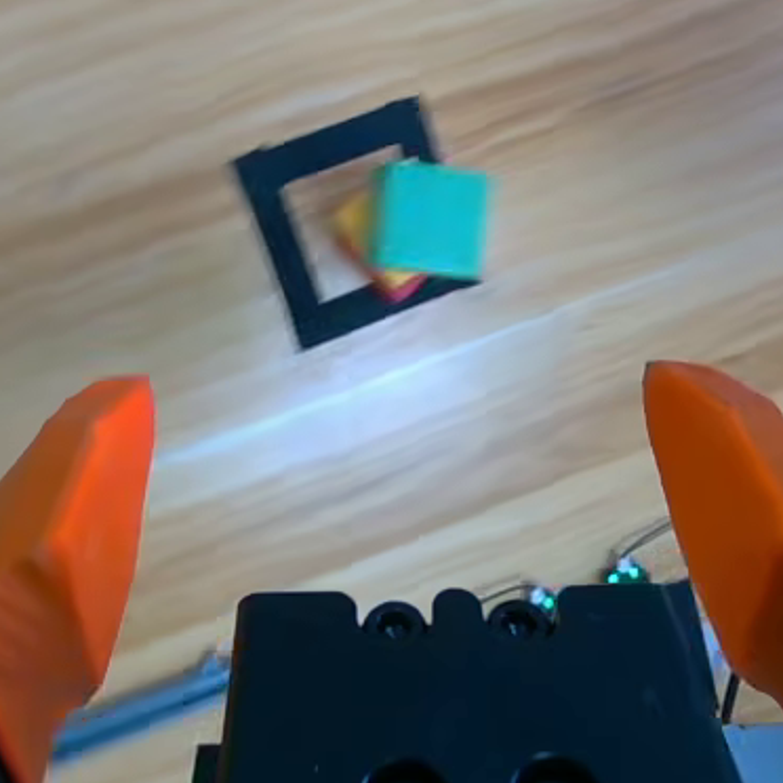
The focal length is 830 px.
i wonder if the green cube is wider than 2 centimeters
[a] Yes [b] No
[a] Yes
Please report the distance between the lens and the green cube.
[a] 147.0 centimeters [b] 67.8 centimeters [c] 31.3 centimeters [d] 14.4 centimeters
[c] 31.3 centimeters
